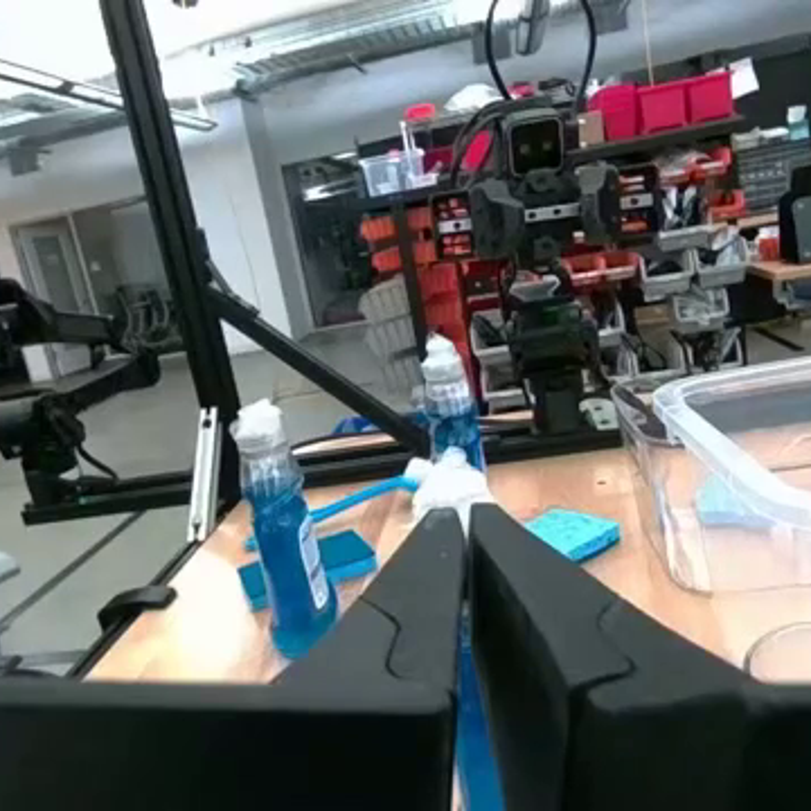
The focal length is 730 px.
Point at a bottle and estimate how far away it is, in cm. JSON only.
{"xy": [298, 584], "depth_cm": 47.4}
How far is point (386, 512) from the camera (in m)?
0.701
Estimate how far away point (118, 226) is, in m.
4.935
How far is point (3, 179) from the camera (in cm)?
492.5
